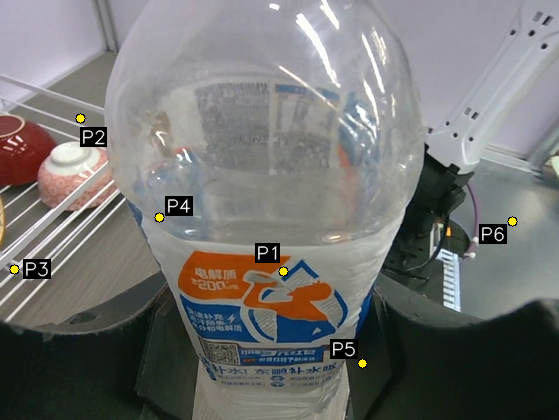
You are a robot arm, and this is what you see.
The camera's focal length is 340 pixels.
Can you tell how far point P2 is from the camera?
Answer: It's 64.2cm away.
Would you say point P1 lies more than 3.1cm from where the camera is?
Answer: Yes.
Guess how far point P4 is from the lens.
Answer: 6.8cm.
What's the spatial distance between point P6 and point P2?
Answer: Around 81.2cm.
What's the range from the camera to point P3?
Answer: 41.3cm.
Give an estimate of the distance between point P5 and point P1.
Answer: The distance is about 4.6cm.
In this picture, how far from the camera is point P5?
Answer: It's about 9.6cm away.
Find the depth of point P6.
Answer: That's 60.1cm.
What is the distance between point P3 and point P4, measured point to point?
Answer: ~46.3cm
